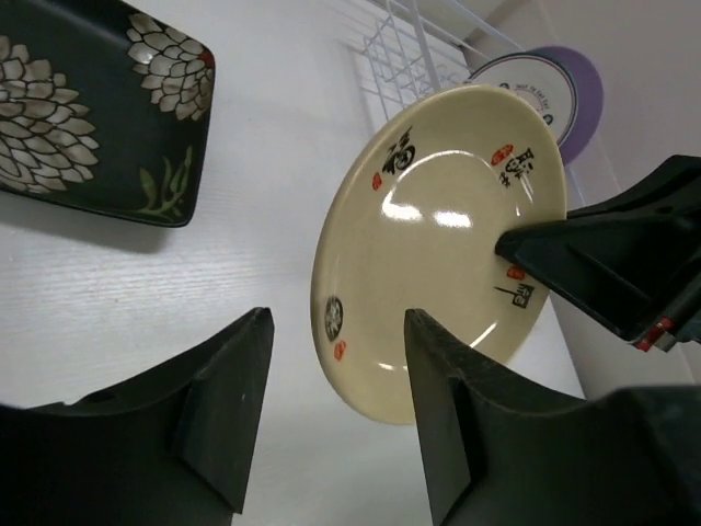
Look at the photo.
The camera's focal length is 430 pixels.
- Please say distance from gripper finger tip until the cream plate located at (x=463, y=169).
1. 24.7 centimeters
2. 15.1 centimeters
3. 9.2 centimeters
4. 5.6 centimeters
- 3
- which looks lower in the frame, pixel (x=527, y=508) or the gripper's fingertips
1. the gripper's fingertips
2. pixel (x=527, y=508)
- 2
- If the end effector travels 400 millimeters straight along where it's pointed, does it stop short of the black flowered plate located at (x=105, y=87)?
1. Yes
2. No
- 2
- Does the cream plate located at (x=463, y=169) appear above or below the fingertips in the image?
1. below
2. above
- 2
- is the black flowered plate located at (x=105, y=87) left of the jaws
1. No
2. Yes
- 2
